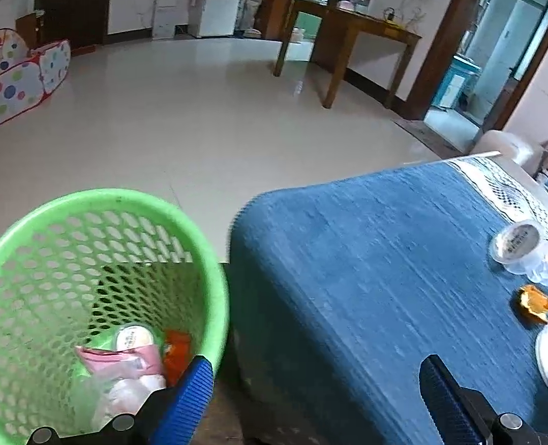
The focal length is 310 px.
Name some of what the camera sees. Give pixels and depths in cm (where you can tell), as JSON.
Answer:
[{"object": "dotted play tent", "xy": [10, 84]}, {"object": "wooden table", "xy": [349, 49], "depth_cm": 192.7}, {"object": "green basket", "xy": [81, 308], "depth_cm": 35.5}]

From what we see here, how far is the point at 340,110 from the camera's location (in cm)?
231.2

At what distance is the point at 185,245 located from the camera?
0.917 ft

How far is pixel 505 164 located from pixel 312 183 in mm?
1048

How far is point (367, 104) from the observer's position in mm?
2568

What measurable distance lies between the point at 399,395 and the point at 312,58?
3.67 m

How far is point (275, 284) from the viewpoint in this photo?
22.6 centimetres

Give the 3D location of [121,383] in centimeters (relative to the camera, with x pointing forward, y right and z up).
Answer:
(32.7, -20.3, -19.3)

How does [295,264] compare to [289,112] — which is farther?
[289,112]

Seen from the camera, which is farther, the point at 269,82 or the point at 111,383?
the point at 269,82

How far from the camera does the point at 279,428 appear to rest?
407 millimetres

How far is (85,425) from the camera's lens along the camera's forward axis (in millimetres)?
288

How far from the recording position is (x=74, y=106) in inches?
73.65

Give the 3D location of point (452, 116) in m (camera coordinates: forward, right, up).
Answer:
(3.130, 2.029, 1.348)

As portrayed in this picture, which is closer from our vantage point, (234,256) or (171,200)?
(234,256)

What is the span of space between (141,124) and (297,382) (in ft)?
6.17

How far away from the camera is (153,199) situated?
29.7 centimetres

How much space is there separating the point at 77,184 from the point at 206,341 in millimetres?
1440
